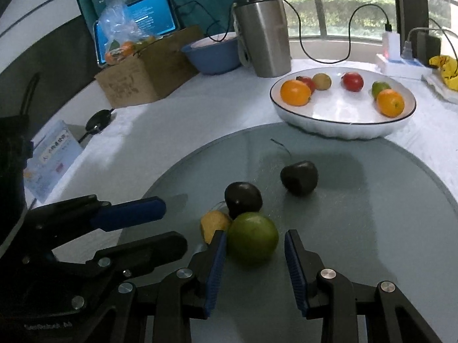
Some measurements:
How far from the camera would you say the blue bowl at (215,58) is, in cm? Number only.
37.0

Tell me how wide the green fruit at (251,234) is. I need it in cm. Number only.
3.0

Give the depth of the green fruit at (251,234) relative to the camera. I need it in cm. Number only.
11.3

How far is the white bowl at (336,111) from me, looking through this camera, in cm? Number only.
21.5

